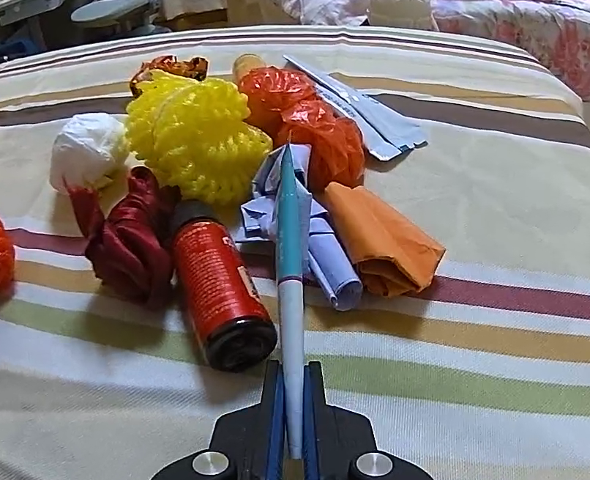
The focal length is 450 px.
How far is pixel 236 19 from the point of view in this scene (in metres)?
2.033

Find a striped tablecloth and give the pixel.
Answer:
(477, 203)

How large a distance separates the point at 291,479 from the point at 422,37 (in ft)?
1.267

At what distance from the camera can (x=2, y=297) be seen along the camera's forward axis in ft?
0.549

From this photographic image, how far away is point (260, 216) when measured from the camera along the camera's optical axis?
6.92 inches

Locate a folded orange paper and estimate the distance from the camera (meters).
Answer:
[386, 243], 0.148 meters

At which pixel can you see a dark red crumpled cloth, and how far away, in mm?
(133, 247), 151 mm

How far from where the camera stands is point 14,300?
0.166 meters

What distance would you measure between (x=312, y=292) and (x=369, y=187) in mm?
69

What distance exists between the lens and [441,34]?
39.0cm

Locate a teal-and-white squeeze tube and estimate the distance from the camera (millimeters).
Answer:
[290, 261], 136 millimeters

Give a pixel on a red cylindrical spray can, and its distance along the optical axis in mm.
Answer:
(217, 291), 136 mm

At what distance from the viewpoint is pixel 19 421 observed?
12.5cm

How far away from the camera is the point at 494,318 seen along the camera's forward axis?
0.490 ft

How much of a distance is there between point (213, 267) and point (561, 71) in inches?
33.78

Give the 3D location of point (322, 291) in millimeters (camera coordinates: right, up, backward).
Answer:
(10, -18, -162)

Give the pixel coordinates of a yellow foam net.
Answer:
(195, 141)

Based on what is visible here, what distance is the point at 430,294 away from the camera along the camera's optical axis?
15.8cm

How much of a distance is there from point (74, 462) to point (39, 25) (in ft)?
9.707

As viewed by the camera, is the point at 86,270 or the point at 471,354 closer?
the point at 471,354

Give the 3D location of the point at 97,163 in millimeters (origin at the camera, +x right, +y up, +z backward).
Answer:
(-90, 36, -192)

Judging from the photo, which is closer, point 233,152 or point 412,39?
point 233,152
